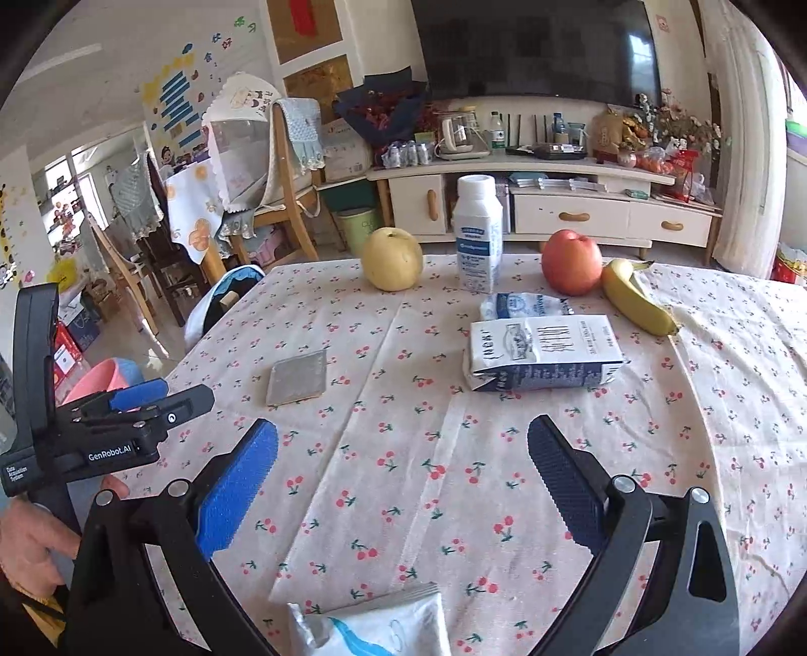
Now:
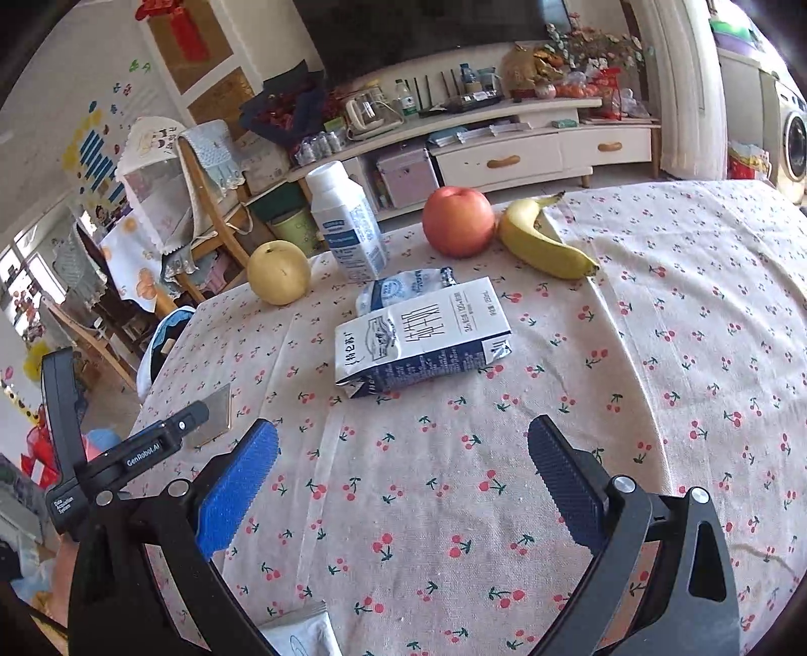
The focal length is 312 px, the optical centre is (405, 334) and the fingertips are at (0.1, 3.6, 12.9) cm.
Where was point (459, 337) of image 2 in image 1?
[586, 357]
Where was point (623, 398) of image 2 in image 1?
[691, 430]
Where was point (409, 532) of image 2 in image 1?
[530, 516]
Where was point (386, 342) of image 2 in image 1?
[524, 347]
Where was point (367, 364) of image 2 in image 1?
[507, 362]
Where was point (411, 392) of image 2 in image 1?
[531, 396]
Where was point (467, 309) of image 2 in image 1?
[591, 336]
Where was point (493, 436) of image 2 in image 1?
[601, 443]
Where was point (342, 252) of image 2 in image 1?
[468, 259]
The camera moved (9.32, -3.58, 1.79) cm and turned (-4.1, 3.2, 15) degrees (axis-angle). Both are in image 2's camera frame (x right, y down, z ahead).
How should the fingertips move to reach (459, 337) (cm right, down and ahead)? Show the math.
Same point in image 1: (586, 357)
Lens distortion: too large to triangulate
Estimated depth ≈ 20.6 cm
Right of the camera = (x - centre x) × depth / focal length = (459 - 405) × 20.6 / 312 = 3.6 cm
Down from the camera = (y - centre y) × depth / focal length = (337 - 334) × 20.6 / 312 = 0.2 cm
From the fingertips = (right, down, depth) - fingertips = (3.6, 0.2, 20.6) - (0.1, 3.6, 12.9) = (3.5, -3.4, 7.7) cm
Between the fingers? no
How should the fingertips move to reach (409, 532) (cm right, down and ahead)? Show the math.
Same point in image 1: (530, 516)
Lens distortion: too large to triangulate
Estimated depth ≈ 15.6 cm
Right of the camera ≈ 0.2 cm
Down from the camera ≈ 11.6 cm
From the fingertips = (right, down, depth) - fingertips = (0.2, 11.6, 15.6) - (0.1, 3.6, 12.9) = (0.1, 8.0, 2.7) cm
Between the fingers? no
